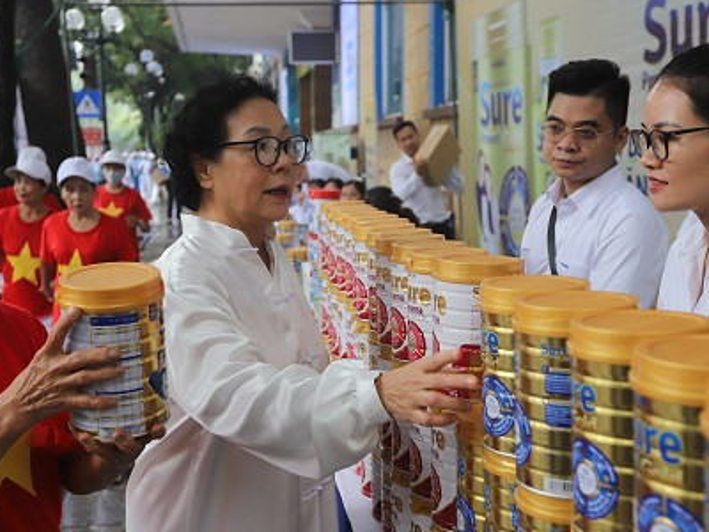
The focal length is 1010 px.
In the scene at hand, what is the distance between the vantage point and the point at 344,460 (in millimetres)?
2015

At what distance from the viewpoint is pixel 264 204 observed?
255 cm

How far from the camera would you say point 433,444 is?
2.16 meters

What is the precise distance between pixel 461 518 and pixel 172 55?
47.1 meters

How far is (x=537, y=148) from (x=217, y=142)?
456 centimetres

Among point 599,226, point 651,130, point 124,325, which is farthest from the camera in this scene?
point 599,226

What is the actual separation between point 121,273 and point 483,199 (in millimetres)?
6553

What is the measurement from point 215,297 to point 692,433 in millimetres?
1358

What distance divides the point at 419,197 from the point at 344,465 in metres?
7.20

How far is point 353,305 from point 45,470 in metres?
1.15

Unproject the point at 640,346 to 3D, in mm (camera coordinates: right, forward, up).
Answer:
(350, 1253, -98)

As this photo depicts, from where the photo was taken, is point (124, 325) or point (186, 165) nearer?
point (124, 325)

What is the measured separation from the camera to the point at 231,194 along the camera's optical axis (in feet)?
8.33

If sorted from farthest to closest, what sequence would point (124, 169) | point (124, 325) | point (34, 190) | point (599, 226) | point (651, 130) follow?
point (124, 169), point (34, 190), point (599, 226), point (651, 130), point (124, 325)

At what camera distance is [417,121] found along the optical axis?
13326 mm

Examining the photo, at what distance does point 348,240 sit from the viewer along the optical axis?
3.28 m

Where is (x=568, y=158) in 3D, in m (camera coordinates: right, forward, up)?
(0.82, 3.93, 0.42)

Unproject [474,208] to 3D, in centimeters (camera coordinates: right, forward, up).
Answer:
(102, 863, 49)

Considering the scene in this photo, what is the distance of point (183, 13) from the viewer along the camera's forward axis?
81.7ft

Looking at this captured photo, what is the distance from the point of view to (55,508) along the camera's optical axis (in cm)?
236

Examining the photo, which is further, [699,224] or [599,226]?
[599,226]

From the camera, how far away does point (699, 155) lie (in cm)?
238
